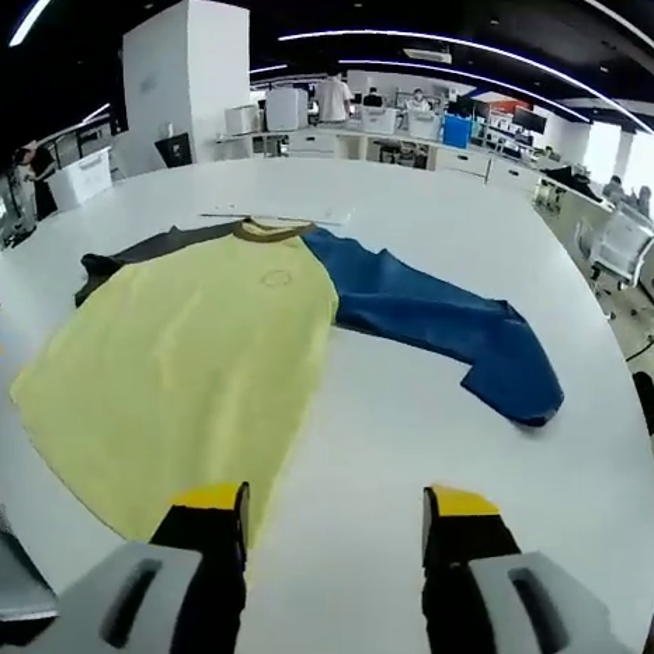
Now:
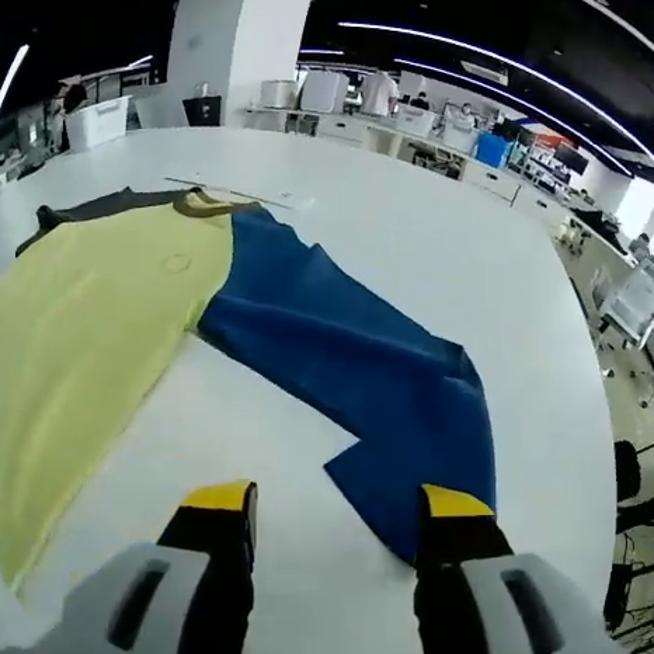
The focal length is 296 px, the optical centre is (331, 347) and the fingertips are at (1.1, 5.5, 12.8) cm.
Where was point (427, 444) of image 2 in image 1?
[510, 360]
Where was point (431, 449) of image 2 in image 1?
[514, 362]
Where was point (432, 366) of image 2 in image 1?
[494, 315]
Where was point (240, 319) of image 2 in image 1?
[368, 307]
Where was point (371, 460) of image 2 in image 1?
[484, 375]
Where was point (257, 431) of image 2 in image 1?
[412, 375]
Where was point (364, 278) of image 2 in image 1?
[423, 268]
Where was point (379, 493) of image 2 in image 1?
[497, 392]
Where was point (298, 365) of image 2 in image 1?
[417, 329]
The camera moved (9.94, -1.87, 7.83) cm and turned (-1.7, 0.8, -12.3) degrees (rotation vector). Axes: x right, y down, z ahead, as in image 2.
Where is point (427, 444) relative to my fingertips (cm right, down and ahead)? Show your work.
Match in image 1: (510, 360)
Lens distortion: too large to triangulate
Depth by eye: about 16.2 cm
Right of the camera: about 5.6 cm
Down from the camera: about 5.7 cm
Offset = (right, down, depth) - fingertips = (5.6, 5.7, 16.2) - (1.1, 5.5, 12.8) = (4.5, 0.2, 3.4) cm
If I closed now, would that point be between the fingertips? no
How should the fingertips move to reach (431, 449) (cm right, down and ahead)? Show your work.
Match in image 1: (514, 362)
Lens distortion: too large to triangulate
Depth by eye: about 15.9 cm
Right of the camera: about 5.8 cm
Down from the camera: about 6.0 cm
Offset = (right, down, depth) - fingertips = (5.8, 6.0, 15.9) - (1.1, 5.5, 12.8) = (4.7, 0.5, 3.1) cm
If I closed now, would that point be between the fingertips? no
